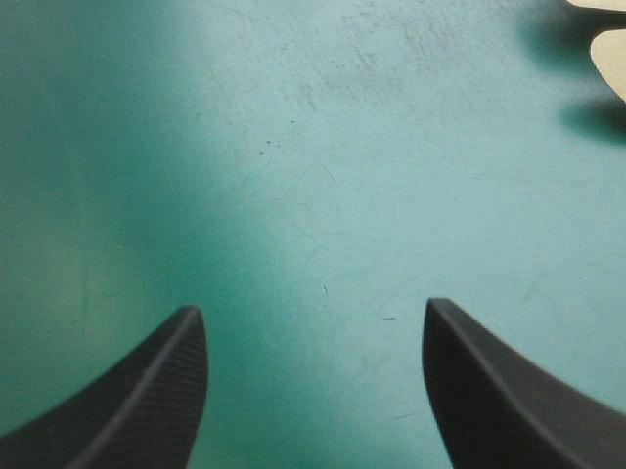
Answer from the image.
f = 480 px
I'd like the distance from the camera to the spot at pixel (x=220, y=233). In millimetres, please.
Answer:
Estimated at 395 millimetres.
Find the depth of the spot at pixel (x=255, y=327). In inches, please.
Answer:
Depth: 13.9 inches.
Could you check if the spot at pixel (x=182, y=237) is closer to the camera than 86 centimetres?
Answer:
yes
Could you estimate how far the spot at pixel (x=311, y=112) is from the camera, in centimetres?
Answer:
That's 44.3 centimetres.
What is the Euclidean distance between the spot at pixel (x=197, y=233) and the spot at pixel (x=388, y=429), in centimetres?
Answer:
It comes to 20.7 centimetres.
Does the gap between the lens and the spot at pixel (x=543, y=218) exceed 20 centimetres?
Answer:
yes
